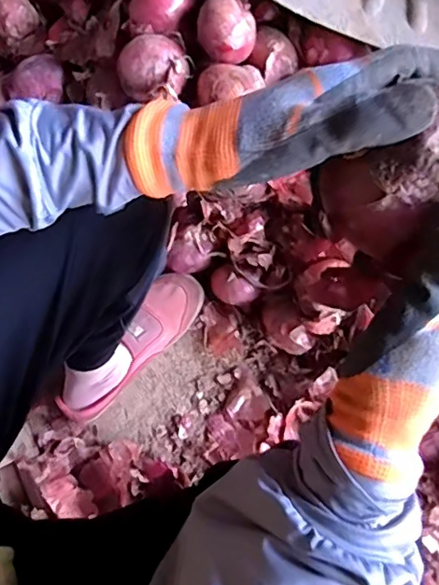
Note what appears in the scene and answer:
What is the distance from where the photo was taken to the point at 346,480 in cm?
26.7

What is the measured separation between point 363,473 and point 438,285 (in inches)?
3.66

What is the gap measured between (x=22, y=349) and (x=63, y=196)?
147 millimetres

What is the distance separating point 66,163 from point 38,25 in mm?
587

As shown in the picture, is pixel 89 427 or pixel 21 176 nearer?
pixel 21 176

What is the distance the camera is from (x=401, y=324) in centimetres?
25.6

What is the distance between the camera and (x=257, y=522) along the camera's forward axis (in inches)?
11.27

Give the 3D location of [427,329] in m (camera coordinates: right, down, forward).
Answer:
(0.092, 0.015, 0.253)

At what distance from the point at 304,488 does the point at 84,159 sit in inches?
8.06

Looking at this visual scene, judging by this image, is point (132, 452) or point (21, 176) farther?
point (132, 452)

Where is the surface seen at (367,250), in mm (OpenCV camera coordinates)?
(74, -23, 279)

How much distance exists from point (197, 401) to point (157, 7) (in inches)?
19.93

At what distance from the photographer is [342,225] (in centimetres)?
27.9

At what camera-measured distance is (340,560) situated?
259mm

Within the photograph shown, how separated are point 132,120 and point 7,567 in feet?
1.016

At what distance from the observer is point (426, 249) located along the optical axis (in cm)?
26.3

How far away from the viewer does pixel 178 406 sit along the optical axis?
0.759 metres

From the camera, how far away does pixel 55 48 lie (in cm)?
70.9

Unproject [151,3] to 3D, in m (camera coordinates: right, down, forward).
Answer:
(-0.079, -0.337, 0.595)

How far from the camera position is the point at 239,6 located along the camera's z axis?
58.3 cm
